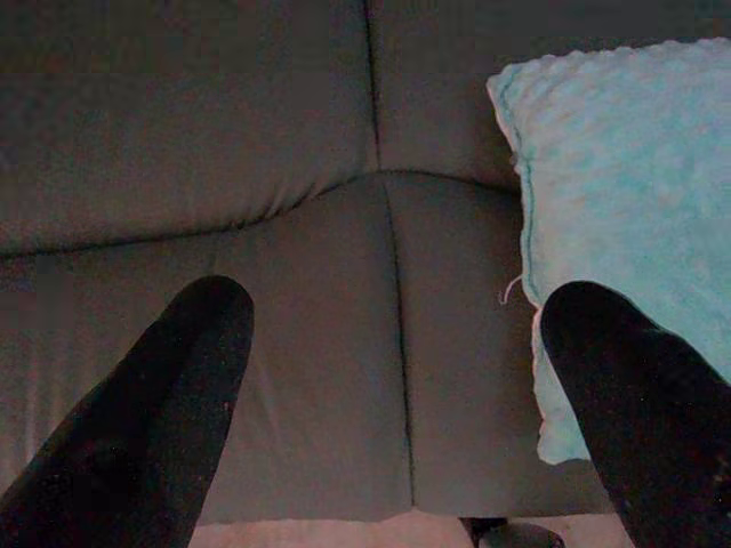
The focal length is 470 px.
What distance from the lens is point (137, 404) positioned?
0.205 feet

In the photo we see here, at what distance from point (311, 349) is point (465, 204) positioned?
15.7 centimetres

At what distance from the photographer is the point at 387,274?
337mm

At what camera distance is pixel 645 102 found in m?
0.286

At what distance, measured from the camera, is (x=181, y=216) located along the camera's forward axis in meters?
0.368

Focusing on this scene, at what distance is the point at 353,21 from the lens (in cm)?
40.3

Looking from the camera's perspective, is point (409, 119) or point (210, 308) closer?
point (210, 308)

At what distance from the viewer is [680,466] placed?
6.2cm

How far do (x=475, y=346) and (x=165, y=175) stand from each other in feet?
0.909

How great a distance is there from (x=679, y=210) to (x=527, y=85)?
0.125 metres

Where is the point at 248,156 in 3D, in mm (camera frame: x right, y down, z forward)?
(-98, -94, 372)

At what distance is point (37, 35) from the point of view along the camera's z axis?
0.378 m

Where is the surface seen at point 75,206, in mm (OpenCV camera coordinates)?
(-233, -54, 365)

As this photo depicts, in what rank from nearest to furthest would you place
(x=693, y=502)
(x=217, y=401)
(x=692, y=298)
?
1. (x=693, y=502)
2. (x=217, y=401)
3. (x=692, y=298)

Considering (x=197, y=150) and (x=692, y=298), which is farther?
(x=197, y=150)

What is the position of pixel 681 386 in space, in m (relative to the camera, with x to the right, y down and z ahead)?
(0.045, 0.016, 0.066)

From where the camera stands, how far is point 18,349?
32.3cm

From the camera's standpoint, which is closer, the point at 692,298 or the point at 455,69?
the point at 692,298

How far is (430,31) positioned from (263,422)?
338 mm

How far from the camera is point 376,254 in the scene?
34.2cm

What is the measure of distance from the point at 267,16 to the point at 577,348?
0.412 m

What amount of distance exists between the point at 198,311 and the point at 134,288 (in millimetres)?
299

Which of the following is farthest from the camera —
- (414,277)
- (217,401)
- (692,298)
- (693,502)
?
(414,277)
